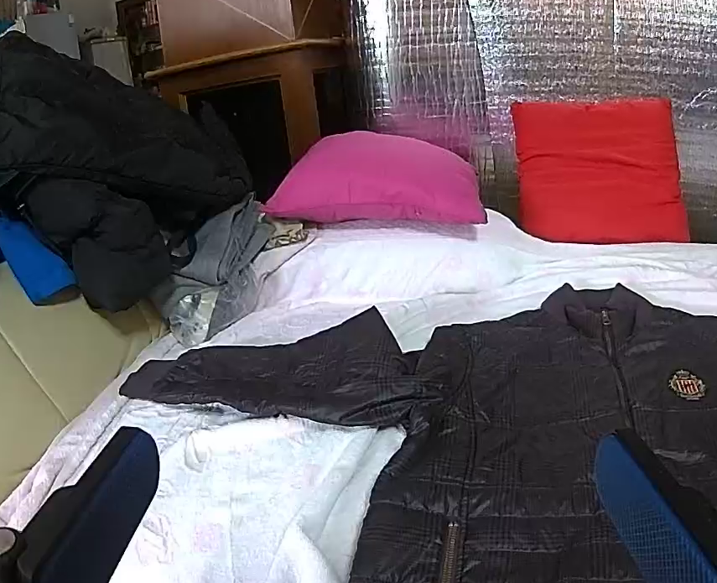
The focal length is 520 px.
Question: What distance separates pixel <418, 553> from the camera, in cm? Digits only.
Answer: 38.9

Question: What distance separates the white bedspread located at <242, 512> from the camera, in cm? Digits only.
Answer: 47.6

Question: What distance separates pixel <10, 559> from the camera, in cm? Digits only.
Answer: 6.3

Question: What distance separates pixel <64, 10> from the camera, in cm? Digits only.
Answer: 387.5

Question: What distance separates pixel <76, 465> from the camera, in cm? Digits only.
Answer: 55.9

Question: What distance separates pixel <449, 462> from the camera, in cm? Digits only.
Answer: 47.1

